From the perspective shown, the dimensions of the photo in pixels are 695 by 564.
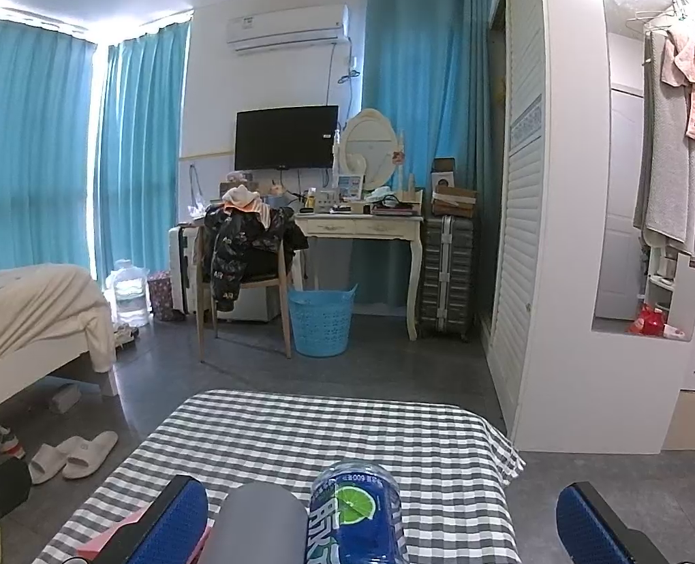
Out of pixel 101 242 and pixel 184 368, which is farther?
pixel 101 242

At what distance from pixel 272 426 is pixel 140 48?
4.04 metres

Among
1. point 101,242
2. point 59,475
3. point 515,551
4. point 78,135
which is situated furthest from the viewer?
point 101,242

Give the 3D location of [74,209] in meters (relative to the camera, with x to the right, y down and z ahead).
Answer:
(-2.405, -0.748, 3.129)

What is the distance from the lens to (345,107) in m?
2.74

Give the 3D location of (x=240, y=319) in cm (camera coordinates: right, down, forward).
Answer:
(-71.9, 23.4, 277.1)

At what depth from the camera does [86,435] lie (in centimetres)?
130.8

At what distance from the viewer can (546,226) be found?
111.3cm

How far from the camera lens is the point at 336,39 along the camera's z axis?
265.6 centimetres

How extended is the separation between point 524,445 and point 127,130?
3.83 metres

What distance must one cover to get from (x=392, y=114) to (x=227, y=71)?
1.34m

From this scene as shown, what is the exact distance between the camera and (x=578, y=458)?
3.887ft

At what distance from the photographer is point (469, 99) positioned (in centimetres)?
251.9

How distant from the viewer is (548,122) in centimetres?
106.6

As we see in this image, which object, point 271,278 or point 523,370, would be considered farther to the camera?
point 271,278

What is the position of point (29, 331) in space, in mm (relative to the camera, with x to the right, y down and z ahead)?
(-1152, 112, 1194)

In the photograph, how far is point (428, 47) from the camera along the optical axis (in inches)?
99.58

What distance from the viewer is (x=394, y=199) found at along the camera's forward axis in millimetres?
2386

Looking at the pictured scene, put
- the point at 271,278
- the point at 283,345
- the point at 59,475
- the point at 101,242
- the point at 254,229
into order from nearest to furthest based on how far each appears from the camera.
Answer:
the point at 59,475 < the point at 254,229 < the point at 271,278 < the point at 283,345 < the point at 101,242

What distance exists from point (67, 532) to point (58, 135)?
12.063 feet

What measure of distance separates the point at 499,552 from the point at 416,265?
7.041 ft

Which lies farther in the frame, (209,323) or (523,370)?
(209,323)

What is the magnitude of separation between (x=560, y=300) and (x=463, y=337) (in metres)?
1.31
